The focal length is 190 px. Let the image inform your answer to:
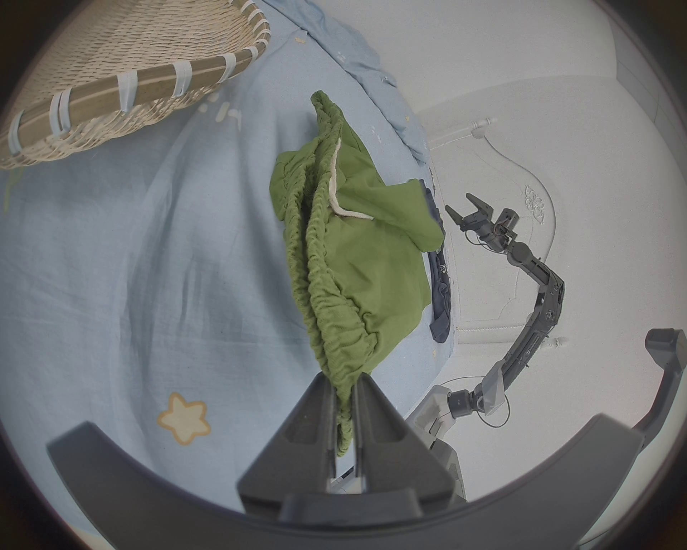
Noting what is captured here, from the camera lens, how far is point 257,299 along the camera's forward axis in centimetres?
13.8

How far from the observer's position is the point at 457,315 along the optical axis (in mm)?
871

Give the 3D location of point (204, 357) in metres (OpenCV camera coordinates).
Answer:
(-0.092, 0.054, 0.099)

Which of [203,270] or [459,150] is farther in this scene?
[459,150]

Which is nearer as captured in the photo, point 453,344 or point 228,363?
point 228,363

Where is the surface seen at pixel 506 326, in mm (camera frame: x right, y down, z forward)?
(789, 244, 700)

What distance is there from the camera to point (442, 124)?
1.108 m

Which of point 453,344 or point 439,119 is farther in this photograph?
point 439,119

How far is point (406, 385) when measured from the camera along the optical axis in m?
0.337

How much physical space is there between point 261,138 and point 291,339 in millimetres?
199

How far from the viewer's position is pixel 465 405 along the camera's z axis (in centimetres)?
41.7

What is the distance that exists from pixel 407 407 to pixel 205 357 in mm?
393

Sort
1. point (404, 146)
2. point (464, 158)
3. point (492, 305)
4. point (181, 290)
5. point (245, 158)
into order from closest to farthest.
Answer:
point (181, 290)
point (245, 158)
point (404, 146)
point (492, 305)
point (464, 158)

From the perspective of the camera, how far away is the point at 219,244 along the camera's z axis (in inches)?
4.68

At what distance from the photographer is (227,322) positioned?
0.382 feet

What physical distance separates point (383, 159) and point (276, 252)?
406mm

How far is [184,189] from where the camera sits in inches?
3.86

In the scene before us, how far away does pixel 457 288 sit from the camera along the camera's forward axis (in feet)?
2.941

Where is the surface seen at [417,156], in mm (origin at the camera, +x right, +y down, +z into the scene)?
(345, -555, 743)

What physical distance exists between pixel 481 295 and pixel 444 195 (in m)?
0.634

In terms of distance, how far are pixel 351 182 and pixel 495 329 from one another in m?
0.977

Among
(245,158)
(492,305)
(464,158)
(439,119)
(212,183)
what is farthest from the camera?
(439,119)

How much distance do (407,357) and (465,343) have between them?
699 mm
